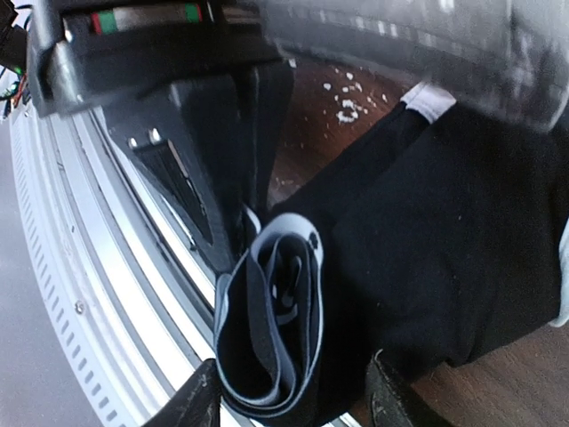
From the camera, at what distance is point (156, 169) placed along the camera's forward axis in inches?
4.40

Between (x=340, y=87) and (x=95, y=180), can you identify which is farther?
(x=95, y=180)

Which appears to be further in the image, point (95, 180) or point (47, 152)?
point (47, 152)

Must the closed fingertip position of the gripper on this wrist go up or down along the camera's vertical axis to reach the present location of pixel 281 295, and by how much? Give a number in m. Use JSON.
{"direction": "up", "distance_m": 0.027}

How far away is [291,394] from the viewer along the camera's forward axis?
0.261ft

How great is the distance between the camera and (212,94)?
0.075 m

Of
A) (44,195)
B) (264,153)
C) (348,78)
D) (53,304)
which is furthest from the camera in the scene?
(44,195)

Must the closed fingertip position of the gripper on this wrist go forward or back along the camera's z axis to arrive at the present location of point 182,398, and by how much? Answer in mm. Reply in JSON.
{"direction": "back", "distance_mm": 26}

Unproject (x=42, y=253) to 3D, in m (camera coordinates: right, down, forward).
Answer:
(-0.216, 0.037, 0.202)

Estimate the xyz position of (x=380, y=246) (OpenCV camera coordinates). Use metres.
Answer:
(0.033, 0.013, 0.104)

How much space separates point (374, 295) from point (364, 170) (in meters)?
0.056

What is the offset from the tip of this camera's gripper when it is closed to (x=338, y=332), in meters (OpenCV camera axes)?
(0.017, -0.010, 0.012)

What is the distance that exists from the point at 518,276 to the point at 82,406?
0.286 m

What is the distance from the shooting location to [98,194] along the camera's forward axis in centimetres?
19.2

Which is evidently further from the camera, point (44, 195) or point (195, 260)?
point (44, 195)

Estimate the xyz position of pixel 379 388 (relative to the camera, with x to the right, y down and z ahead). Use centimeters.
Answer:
(2.7, 5.3, 7.7)

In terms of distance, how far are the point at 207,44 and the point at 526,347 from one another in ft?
0.551

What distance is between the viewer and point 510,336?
0.089m

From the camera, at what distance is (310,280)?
95 mm

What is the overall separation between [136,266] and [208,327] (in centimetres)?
6.1

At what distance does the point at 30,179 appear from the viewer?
23.3 cm

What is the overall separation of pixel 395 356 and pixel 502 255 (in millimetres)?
54

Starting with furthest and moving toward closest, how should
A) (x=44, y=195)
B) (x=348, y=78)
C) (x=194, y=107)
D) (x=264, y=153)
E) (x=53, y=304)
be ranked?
1. (x=44, y=195)
2. (x=53, y=304)
3. (x=348, y=78)
4. (x=264, y=153)
5. (x=194, y=107)

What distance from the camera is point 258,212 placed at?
10.9cm

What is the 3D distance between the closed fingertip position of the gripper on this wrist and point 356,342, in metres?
0.027

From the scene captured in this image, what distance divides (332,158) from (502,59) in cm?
11.6

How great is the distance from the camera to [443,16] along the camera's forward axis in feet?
0.091
